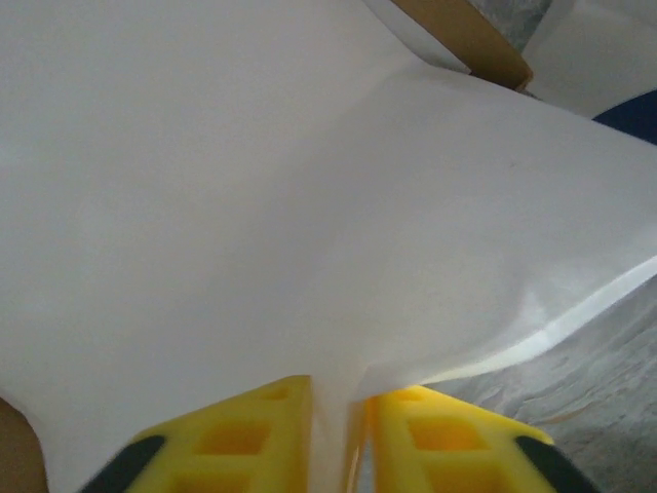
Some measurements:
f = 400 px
Which is nearer in depth, the spot at pixel (16, 225) or the spot at pixel (248, 399)? Answer in a sentence.
The nearer one is the spot at pixel (248, 399).
Quick check: how far is the spot at pixel (248, 399) from the spot at pixel (209, 197)? I need it in inches. Tell me briefly.
About 3.9in, straight-line.
From the camera, how far is the spot at pixel (172, 45)? I need it in inches. Answer in a sentence.
The camera is 5.9in from the spot at pixel (172, 45).
Which of the spot at pixel (130, 99) and the spot at pixel (397, 423) is the camera farther from? Answer in a sentence.
It would be the spot at pixel (130, 99).
What depth would a depth sensor at the camera report for the spot at pixel (209, 197)? I need it in inches. Answer in a sentence.
It's 6.2in away.
Depth reading at the spot at pixel (329, 77)? I need it in inches. Tell me briefly.
5.8in.
Kindly provide the distance between the spot at pixel (130, 99) and the spot at pixel (16, 225). I need it in inches. Tell me briefly.
Somewhere around 2.7in.
